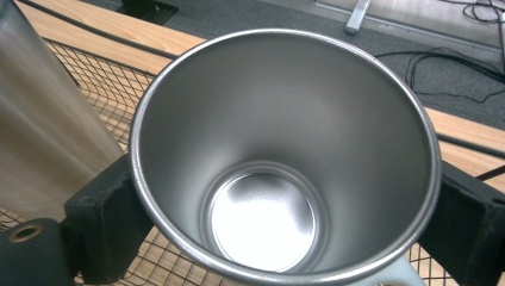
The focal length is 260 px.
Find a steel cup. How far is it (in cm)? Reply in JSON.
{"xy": [280, 148], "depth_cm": 12.2}
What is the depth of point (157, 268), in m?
0.206
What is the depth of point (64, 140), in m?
0.158
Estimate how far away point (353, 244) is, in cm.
8.5
